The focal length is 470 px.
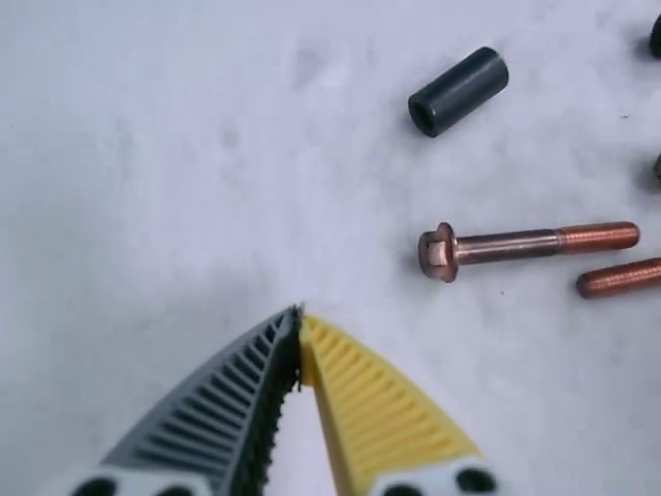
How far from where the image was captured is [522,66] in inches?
7.31

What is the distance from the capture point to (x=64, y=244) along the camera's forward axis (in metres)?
0.183

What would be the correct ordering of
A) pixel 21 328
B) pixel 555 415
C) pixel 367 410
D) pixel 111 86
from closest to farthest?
1. pixel 367 410
2. pixel 555 415
3. pixel 21 328
4. pixel 111 86

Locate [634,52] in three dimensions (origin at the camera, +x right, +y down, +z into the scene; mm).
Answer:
(119, -77, 183)

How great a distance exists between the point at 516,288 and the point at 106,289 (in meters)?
0.150

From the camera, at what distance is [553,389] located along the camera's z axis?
156 millimetres

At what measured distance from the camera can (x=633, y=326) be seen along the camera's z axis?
0.159 m

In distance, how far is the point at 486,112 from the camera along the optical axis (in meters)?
0.183

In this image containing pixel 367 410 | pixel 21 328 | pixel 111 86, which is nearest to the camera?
pixel 367 410

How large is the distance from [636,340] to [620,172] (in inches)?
2.40

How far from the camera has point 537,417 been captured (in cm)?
15.4

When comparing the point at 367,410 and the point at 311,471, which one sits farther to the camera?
the point at 311,471

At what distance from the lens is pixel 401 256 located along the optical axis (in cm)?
17.1

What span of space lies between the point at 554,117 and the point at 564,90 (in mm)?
12

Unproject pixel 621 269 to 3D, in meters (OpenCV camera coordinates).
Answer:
(0.097, 0.007, 0.156)

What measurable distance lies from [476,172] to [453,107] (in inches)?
1.00

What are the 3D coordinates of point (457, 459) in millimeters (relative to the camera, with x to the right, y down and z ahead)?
(22, 37, 81)

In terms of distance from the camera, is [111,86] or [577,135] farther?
[111,86]

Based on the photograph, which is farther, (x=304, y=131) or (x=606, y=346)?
(x=304, y=131)

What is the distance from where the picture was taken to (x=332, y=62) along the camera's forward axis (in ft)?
0.638

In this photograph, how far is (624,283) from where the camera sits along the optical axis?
15.4cm

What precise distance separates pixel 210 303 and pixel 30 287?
0.071 m

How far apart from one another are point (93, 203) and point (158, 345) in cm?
6.5
